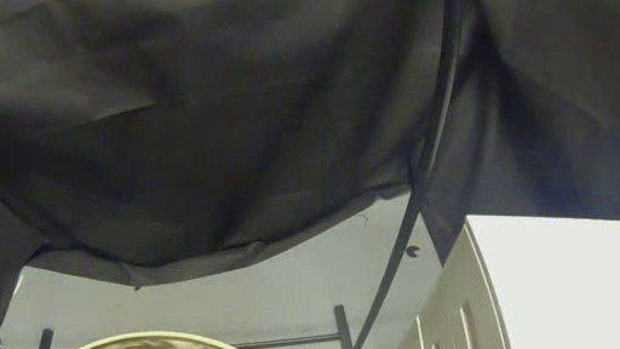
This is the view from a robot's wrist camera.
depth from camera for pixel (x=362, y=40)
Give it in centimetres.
About 85.4 centimetres.
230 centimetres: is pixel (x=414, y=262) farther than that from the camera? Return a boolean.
False
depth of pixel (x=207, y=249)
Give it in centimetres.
About 100.0 centimetres.
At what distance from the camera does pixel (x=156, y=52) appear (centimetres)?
About 72.0 centimetres.
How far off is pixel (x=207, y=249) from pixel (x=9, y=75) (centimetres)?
About 71.5 centimetres.
